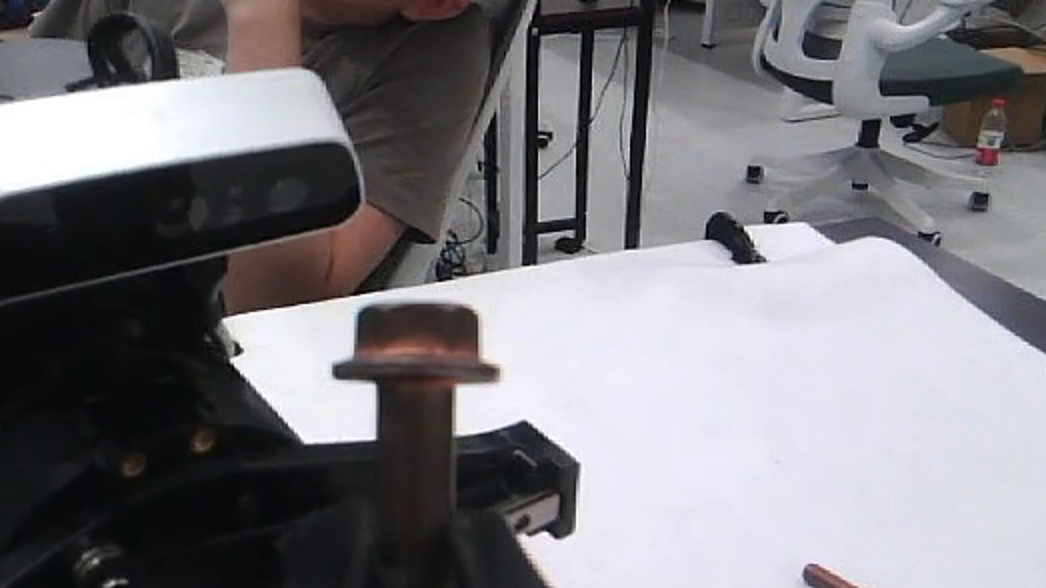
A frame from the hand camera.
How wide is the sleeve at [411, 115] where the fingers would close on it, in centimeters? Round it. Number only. 10
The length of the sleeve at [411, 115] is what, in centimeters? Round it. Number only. 16
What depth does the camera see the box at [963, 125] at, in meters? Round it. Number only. 3.07
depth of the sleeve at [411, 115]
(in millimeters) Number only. 792
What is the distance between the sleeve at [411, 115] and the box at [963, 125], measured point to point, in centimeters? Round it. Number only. 288
